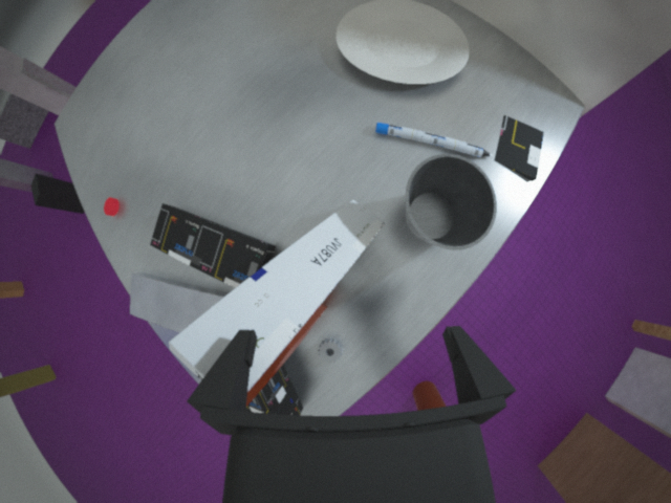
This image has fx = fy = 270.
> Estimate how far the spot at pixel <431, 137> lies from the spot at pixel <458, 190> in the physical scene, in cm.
7.7cm
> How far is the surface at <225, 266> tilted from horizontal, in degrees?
0 degrees
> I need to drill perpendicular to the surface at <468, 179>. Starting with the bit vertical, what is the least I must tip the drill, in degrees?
81 degrees
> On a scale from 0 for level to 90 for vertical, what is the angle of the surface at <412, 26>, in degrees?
1 degree
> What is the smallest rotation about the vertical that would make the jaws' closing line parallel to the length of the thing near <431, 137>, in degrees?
12 degrees
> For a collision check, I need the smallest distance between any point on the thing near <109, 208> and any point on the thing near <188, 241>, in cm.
13.2cm
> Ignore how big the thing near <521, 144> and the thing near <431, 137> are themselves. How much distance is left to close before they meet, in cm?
0.8cm
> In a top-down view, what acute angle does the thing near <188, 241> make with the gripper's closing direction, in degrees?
20 degrees
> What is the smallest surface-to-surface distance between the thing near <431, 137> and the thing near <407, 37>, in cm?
6.1cm
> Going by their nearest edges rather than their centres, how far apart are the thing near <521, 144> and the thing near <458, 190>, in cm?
8.6cm
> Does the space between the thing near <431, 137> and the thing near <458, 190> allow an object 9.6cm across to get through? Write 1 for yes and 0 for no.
0
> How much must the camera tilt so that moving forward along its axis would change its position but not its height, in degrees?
83 degrees
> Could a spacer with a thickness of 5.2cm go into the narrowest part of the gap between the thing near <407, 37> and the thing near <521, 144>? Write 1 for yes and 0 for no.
1
